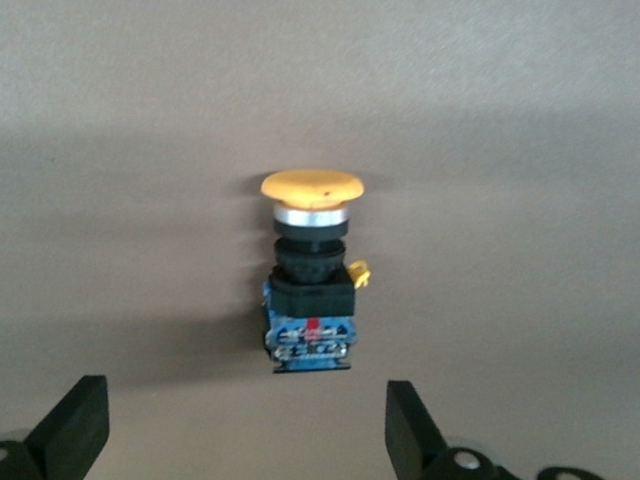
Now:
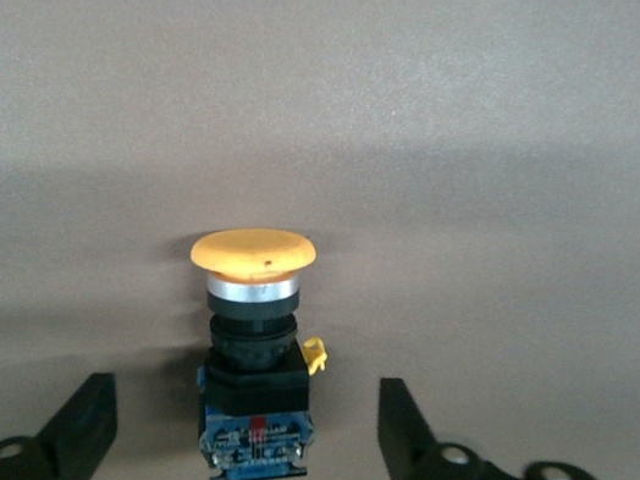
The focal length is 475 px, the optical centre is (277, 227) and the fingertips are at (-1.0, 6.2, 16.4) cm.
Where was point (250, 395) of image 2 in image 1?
[307, 302]
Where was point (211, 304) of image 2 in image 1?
[277, 228]
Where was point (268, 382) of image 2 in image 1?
[322, 292]
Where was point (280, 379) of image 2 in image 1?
[332, 290]
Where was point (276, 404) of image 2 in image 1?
[328, 310]
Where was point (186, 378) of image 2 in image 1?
[252, 291]
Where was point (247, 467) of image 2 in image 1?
[303, 360]
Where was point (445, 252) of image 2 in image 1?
[472, 193]
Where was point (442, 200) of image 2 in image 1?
[472, 148]
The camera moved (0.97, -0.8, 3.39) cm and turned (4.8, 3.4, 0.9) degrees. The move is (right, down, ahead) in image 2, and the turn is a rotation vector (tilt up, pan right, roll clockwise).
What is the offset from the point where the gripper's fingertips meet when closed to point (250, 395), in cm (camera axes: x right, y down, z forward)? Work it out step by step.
Same point in image 1: (307, 302)
Lens distortion: small
With the camera's turn undone = (307, 302) rotated by (-4.8, -3.4, -0.9) degrees = (281, 343)
Shift in y = 343 - 395 = -52 px
Pixels from centre = 343 - 227 = 116 px
Depth = (focal length * move down - pixels from centre * move ahead) / shift = (475 * (-0.8) - 116 * 3.39) / (-52) = (-380 - 393.24) / (-52) = -773.24 / (-52) = 14.9 cm
Right of the camera = (x - centre x) * depth / focal length = (250 - 277) * 14.9 / 475 = -0.8 cm
Down from the camera = (y - centre y) * depth / focal length = (395 - 227) * 14.9 / 475 = 5.3 cm
From the fingertips = (right, down, depth) - fingertips = (-0.8, 5.3, 14.9) - (-1.0, 6.2, 16.4) = (0.2, -0.9, -1.5) cm
Between the fingers? maybe
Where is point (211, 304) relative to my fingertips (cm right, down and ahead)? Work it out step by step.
Same point in image 1: (277, 228)
Lens distortion: small
With the camera's turn undone = (277, 228) rotated by (-4.8, -3.4, -0.9) degrees = (249, 268)
Shift in x = 249 - 211 = 38 px
Pixels from centre = 249 - 277 = -28 px
Depth = (focal length * move right - pixels from centre * move ahead) / shift = (475 * 0.97 - (-28) * 3.39) / 38 = (460.75 - (-94.92)) / 38 = 555.67 / 38 = 14.6 cm
Right of the camera = (x - centre x) * depth / focal length = (211 - 277) * 14.6 / 475 = -2.0 cm
Down from the camera = (y - centre y) * depth / focal length = (304 - 227) * 14.6 / 475 = 2.4 cm
From the fingertips = (right, down, depth) - fingertips = (-2.0, 2.4, 14.6) - (-1.0, 6.2, 16.4) = (-1.0, -3.8, -1.8) cm
Between the fingers? no
